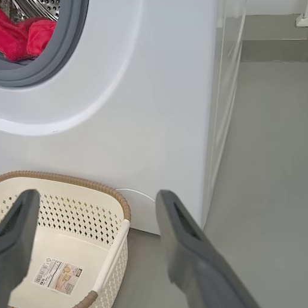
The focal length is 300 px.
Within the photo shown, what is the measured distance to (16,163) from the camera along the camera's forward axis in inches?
19.85

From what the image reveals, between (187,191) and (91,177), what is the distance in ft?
0.493

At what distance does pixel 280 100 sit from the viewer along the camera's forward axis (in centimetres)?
81.1

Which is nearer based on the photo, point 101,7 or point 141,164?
point 101,7

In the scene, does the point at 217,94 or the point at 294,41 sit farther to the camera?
the point at 294,41

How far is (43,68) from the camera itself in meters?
0.365

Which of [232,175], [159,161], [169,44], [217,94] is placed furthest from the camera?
[232,175]

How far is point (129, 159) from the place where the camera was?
411 mm

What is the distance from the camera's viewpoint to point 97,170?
449 mm

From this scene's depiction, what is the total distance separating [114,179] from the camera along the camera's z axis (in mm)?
449

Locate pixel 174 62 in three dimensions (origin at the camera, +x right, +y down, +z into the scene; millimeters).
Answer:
(19, -91, 301)

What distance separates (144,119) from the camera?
0.357 metres

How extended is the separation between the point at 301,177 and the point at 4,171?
56.5cm

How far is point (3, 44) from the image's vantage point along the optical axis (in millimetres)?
419

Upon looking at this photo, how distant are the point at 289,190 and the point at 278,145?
0.411 ft

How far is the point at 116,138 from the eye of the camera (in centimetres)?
39.0

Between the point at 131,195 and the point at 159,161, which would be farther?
the point at 131,195

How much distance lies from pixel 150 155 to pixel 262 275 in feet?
0.828

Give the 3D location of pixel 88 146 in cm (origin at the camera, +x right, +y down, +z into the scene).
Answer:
(-9.5, -1.0, 41.8)

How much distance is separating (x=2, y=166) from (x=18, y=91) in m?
0.188

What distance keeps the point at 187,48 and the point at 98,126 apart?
0.154m

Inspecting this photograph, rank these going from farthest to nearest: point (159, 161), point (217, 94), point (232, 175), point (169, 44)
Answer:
point (232, 175) → point (159, 161) → point (217, 94) → point (169, 44)

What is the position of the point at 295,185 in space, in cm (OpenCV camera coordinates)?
(25.2, 5.7, 60.4)
